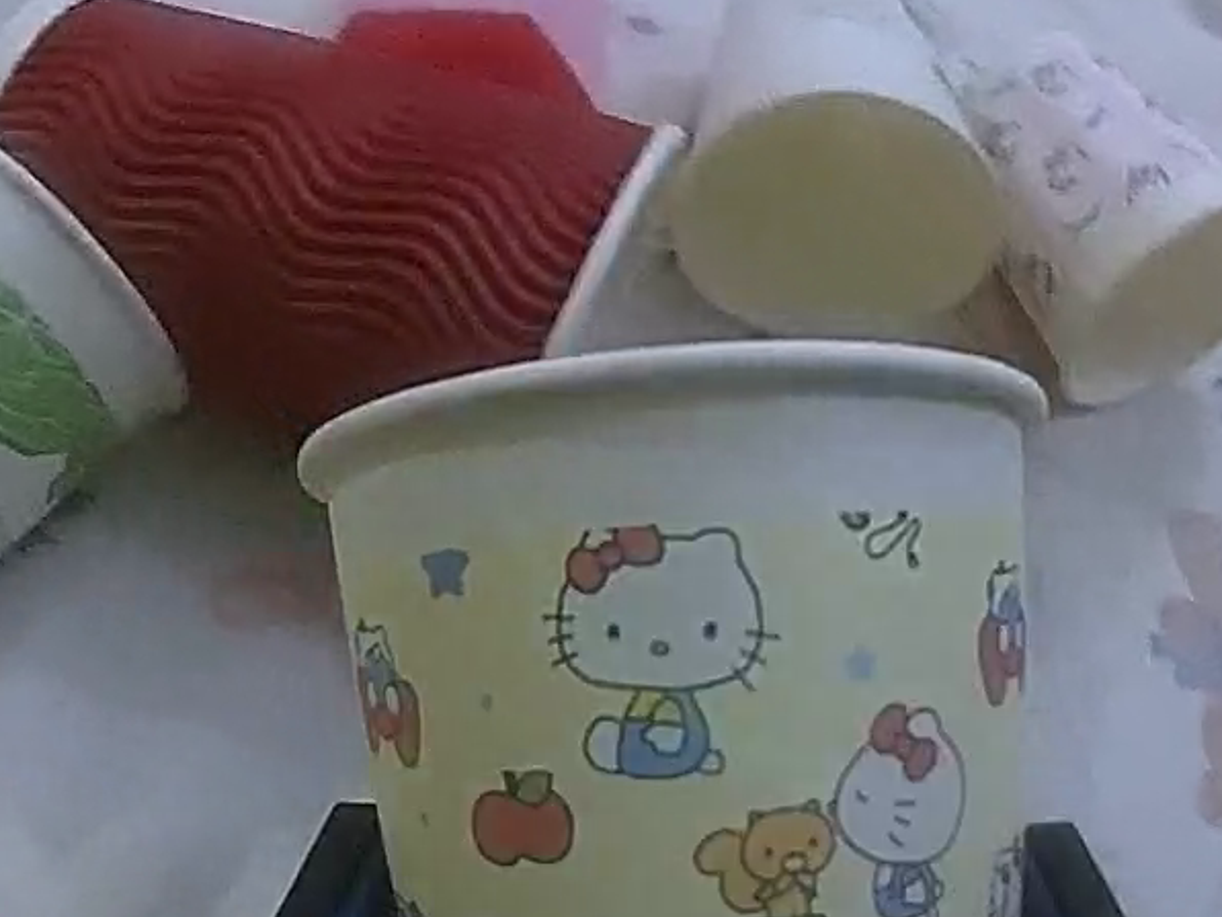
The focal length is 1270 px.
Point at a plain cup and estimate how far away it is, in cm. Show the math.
Position in the image: (835, 202)
Endpoints: (672, 224), (946, 91)
Span in pixels = √((946 - 672)² + (224 - 91)²) = 305 px
True span ≈ 6.4 cm
Depth = focal length · true span / span in pixels = 1270 · 6.4 / 305 = 26.6 cm
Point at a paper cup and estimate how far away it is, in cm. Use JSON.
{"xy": [687, 626], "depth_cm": 8.7}
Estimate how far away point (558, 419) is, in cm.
8.7
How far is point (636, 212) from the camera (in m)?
0.196
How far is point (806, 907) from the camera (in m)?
0.087
